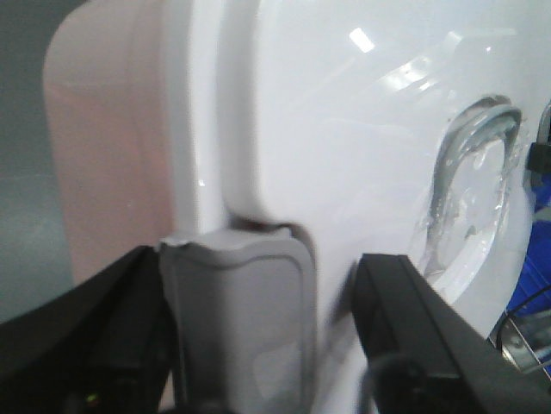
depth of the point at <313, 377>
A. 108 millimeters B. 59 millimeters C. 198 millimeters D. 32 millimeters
A
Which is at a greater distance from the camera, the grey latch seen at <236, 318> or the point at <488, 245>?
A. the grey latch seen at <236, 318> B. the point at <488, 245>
B
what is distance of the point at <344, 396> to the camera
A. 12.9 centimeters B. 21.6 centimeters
A
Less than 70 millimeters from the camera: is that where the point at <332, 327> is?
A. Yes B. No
B
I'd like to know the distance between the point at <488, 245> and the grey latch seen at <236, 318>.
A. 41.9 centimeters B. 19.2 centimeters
B
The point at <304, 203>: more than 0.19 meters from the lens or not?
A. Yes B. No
B
